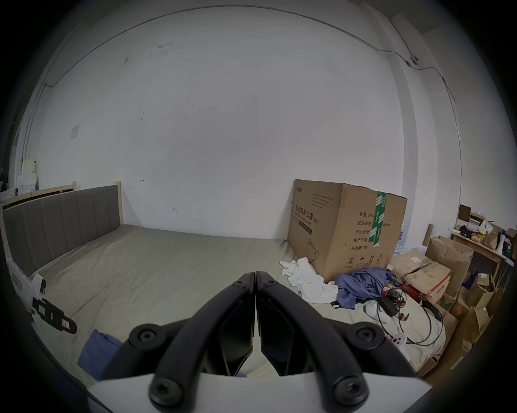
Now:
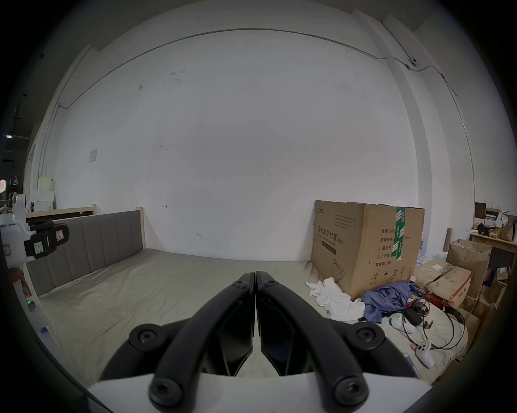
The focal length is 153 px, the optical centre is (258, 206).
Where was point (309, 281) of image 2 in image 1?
[283, 260]
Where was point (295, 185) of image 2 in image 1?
[275, 162]
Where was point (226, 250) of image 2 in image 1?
[202, 225]
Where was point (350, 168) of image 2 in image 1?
[333, 150]
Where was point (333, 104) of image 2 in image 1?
[323, 86]
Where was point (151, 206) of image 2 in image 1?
[129, 181]
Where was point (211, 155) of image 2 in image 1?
[191, 127]
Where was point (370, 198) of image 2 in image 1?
[352, 182]
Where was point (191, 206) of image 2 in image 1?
[168, 179]
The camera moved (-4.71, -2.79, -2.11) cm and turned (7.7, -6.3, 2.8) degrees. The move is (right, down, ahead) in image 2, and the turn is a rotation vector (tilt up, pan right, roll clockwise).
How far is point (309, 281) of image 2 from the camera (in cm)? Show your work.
In image 1: (283, 260)
Lens distortion: too large to triangulate
Estimated depth ≈ 82.1 cm
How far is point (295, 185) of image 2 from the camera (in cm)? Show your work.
In image 1: (275, 162)
Lens distortion: small
With the camera's turn undone = (275, 162) rotated by (-7.7, 6.3, -2.8) degrees = (290, 182)
Parallax in x = 290 − 295 = -5 px, too small to triangulate
Estimated depth ≈ 114.7 cm
